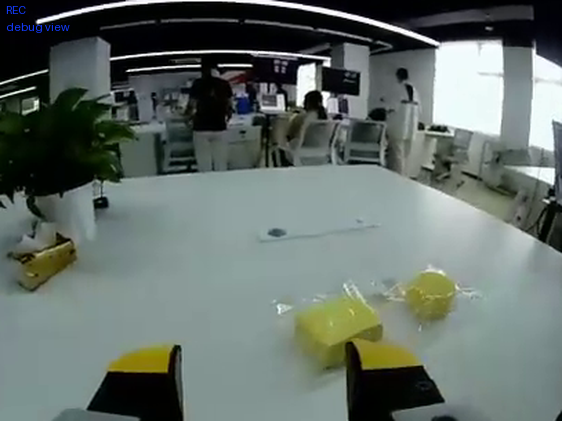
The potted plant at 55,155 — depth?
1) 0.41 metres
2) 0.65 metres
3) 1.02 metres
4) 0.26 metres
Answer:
1) 0.41 metres
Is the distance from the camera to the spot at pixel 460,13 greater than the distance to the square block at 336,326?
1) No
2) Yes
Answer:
2) Yes
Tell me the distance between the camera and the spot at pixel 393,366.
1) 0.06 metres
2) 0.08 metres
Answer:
2) 0.08 metres
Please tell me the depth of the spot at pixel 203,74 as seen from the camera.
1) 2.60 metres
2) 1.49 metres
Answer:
1) 2.60 metres
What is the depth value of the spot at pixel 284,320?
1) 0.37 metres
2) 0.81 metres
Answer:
1) 0.37 metres
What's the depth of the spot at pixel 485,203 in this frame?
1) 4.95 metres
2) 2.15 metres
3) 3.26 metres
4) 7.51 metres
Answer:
3) 3.26 metres
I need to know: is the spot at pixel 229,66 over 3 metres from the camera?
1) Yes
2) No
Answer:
1) Yes
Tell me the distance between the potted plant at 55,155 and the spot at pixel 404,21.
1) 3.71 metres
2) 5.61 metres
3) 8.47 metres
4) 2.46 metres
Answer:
2) 5.61 metres
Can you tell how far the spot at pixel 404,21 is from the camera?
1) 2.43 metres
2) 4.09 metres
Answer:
2) 4.09 metres
